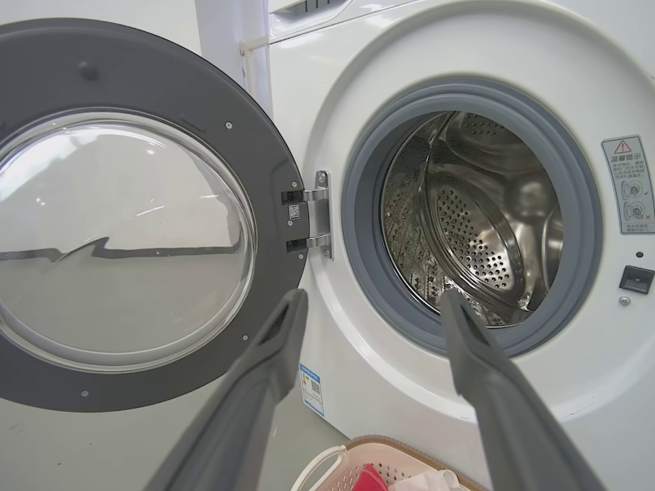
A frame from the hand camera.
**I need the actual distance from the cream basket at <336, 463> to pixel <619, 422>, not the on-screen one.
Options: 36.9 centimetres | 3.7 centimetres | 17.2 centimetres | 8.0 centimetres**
36.9 centimetres

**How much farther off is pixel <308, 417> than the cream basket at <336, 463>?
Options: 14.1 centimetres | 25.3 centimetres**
25.3 centimetres

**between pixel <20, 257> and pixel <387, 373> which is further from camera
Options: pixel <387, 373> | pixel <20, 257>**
pixel <387, 373>

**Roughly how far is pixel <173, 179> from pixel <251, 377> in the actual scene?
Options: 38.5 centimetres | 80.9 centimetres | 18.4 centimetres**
38.5 centimetres

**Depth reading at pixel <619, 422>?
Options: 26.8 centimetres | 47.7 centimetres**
26.8 centimetres

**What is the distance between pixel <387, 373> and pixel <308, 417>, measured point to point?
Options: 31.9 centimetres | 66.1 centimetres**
31.9 centimetres

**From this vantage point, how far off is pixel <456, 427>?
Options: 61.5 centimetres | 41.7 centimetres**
41.7 centimetres

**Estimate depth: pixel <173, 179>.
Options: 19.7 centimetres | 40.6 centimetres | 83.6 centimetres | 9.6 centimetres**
40.6 centimetres

